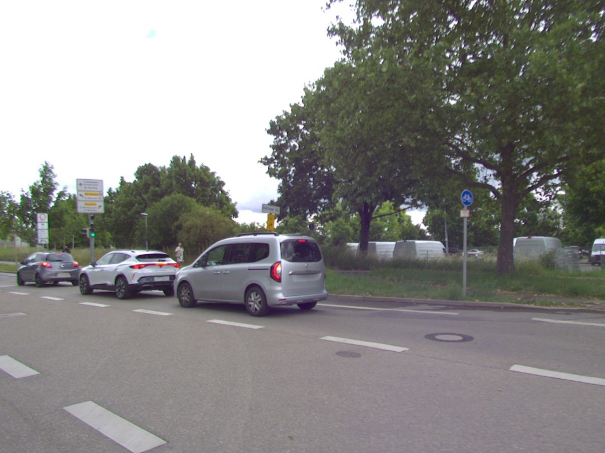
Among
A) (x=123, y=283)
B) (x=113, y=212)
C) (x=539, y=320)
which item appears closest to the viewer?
(x=539, y=320)

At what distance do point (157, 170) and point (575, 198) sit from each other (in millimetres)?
37055

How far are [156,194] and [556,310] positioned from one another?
36.8 meters

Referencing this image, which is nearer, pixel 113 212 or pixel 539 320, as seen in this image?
pixel 539 320

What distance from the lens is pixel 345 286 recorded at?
1453 cm

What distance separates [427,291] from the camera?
1262cm

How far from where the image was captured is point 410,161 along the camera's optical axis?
15080 millimetres

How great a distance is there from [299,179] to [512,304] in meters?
18.6

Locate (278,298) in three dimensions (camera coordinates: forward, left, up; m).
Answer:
(9.35, 0.50, -1.49)

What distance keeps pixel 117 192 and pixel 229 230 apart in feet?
71.5

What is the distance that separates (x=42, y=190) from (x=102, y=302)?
923 inches

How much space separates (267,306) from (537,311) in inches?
241

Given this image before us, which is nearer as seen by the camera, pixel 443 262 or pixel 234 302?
pixel 234 302

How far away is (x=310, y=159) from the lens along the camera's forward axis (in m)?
25.1

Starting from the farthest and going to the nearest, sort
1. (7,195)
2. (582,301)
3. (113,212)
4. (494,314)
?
1. (113,212)
2. (7,195)
3. (582,301)
4. (494,314)

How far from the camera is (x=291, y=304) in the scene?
9.51 meters

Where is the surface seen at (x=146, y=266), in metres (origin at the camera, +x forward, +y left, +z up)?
(13.92, 4.73, -1.21)

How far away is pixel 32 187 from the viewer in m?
33.6

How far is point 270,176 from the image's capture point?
30.4 m

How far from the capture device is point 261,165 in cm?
2928

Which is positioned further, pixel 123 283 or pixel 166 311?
pixel 123 283

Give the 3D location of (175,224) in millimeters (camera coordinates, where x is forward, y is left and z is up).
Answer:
(33656, 9346, 97)

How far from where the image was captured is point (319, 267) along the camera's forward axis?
1020 centimetres
